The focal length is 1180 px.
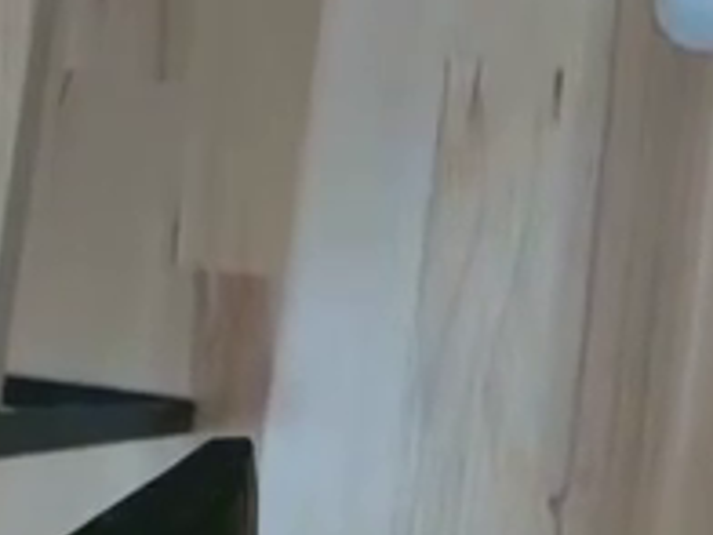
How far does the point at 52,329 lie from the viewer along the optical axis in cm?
40.6

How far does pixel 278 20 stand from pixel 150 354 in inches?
4.77

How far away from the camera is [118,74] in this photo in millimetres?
410

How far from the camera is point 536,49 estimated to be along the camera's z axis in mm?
387

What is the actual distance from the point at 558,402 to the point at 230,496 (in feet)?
0.965

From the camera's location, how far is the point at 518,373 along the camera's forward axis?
1.243 feet

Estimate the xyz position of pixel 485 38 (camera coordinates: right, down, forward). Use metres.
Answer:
(0.043, -0.076, 0.390)

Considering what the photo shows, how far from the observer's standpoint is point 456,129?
38.9 centimetres

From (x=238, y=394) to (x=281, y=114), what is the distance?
95 mm

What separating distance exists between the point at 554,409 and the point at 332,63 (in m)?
0.136

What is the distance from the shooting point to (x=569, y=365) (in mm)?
376

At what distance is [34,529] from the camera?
0.401 m

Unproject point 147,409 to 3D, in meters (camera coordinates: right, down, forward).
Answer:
(-0.062, 0.042, 0.351)

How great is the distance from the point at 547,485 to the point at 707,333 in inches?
2.76

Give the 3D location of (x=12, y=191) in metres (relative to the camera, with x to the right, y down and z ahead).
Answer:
(-0.074, -0.016, 0.257)

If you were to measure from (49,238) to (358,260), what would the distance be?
10.8 cm

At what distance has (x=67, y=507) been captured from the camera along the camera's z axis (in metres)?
0.399

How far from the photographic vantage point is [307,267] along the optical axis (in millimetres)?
393
